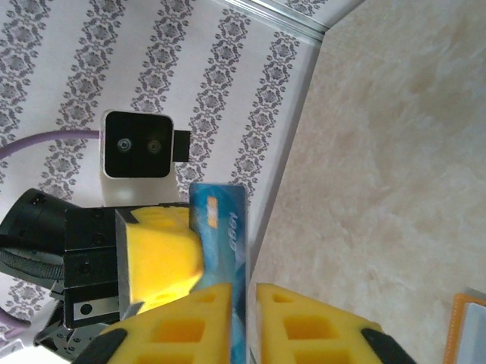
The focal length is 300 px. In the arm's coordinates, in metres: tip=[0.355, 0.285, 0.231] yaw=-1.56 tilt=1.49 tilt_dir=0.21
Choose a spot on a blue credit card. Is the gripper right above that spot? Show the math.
Blue credit card: at (216, 205)
Where the gripper would land: (245, 297)
Gap right in the image ≈ 0.011 m (measured in the arm's xy plane; from this camera angle, the point appears left of the landing spot)
Gap up in the image ≈ 0.027 m
Image right, in the arm's axes = (cos(yaw), sin(yaw)) = (cos(-1.56), sin(-1.56)) = (0.011, -1.000)
Image up, in the arm's axes = (-sin(yaw), cos(yaw)) = (1.000, 0.011)
Move = gap right * image right + gap up * image up = 0.011 * (0.011, -1.000) + 0.027 * (1.000, 0.011) = (0.027, -0.011) m
New position = tip + move = (0.355, 0.285) + (0.027, -0.011) = (0.382, 0.274) m
Distance to move = sqrt(0.027^2 + (-0.011)^2) = 0.029 m
Lined up (within 0.02 m)? 0.029 >= 0.02, so no
